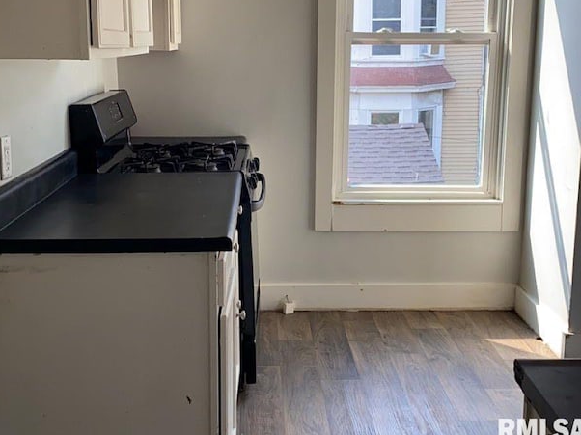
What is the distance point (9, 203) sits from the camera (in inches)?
74.6

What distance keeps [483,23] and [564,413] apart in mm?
2969

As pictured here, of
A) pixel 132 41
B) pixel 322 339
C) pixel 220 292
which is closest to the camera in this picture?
pixel 220 292

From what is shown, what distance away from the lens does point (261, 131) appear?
3632 mm

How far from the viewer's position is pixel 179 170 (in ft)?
8.98

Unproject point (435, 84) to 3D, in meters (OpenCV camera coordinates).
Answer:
(0.70, -0.64, 3.66)

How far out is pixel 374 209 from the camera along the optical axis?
3691 millimetres

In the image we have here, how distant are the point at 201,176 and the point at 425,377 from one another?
1250 millimetres

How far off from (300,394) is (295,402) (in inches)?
2.5

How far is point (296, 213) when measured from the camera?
3.72 m

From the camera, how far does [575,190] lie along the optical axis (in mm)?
3148

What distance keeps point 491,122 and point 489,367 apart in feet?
4.02

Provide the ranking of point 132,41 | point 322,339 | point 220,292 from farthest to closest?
point 322,339 → point 132,41 → point 220,292

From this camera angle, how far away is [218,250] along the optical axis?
5.68ft

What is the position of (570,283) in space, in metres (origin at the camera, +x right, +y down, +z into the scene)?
(1.18, 0.28, 3.18)

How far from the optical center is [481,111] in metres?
3.69

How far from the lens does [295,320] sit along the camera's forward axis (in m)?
3.64

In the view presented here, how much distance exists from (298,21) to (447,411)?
187cm

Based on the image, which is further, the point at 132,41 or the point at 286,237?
the point at 286,237

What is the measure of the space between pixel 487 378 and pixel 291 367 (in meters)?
0.79

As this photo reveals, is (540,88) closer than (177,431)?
No

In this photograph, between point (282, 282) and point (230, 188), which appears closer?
point (230, 188)

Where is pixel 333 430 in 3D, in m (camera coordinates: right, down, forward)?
(0.15, 0.74, 2.61)
